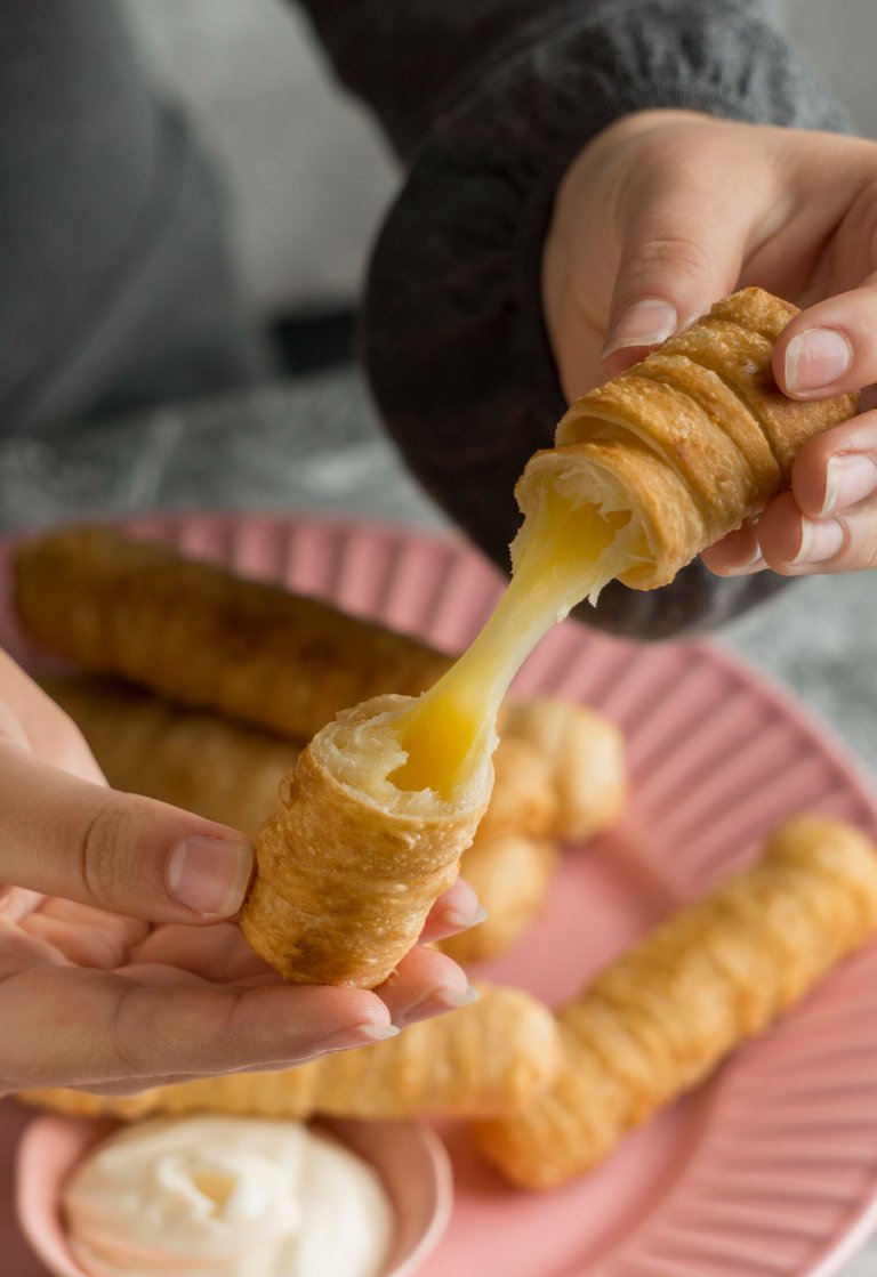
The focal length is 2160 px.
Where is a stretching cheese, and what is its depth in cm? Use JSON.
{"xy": [513, 631], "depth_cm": 34.3}
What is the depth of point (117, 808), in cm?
35.5
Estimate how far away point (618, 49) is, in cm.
50.0
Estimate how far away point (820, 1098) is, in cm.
49.7
